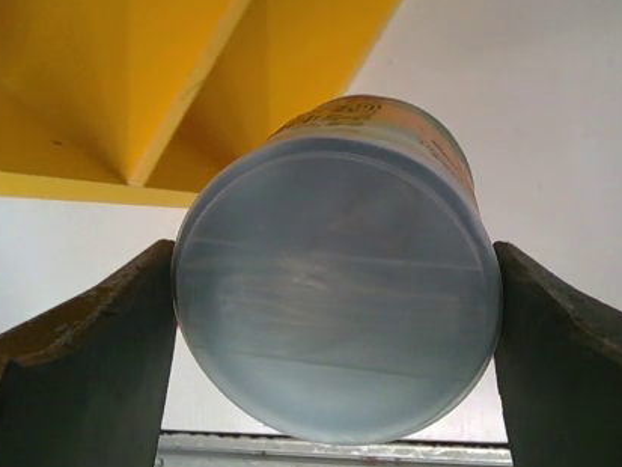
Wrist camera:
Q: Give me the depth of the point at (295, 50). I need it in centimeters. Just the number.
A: 47.9
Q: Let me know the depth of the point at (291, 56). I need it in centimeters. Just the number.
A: 48.0
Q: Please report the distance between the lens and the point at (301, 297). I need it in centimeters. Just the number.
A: 13.4
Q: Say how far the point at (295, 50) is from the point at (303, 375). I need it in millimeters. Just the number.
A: 385
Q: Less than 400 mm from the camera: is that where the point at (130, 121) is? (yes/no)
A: Yes
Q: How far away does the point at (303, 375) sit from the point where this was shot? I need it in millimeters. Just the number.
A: 142
